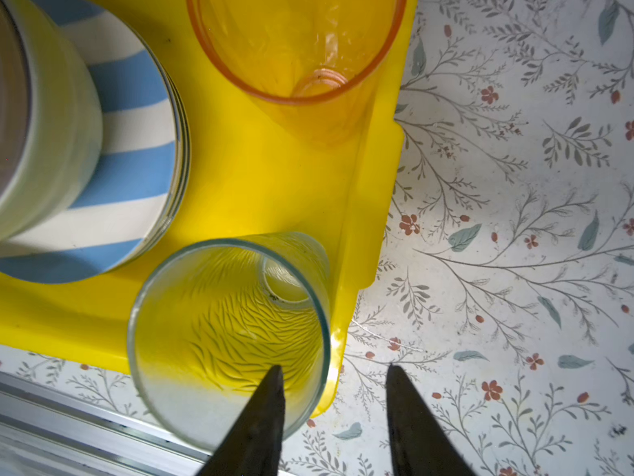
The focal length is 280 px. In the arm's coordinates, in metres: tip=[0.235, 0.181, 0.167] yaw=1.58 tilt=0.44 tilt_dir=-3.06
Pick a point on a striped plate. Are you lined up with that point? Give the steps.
Striped plate: at (119, 216)
Going straight down, the gripper lands at: (338, 316)
Offset right in the image ≈ -0.168 m
Offset up in the image ≈ 0.055 m
Image right, in the arm's axes = (cos(yaw), sin(yaw)) = (cos(1.58), sin(1.58)) = (-0.009, 1.000)
Image up, in the arm's axes = (-sin(yaw), cos(yaw)) = (-1.000, -0.009)
Move = offset right × image right + offset up × image up = -0.168 × (-0.009, 1.000) + 0.055 × (-1.000, -0.009) = (-0.053, -0.168) m
New position = tip + move = (0.235, 0.181) + (-0.053, -0.168) = (0.182, 0.013) m
Distance to move = √((-0.053)² + (-0.168)²) = 0.176 m
Lined up (within 0.02 m)? 0.176 ≥ 0.02, so no
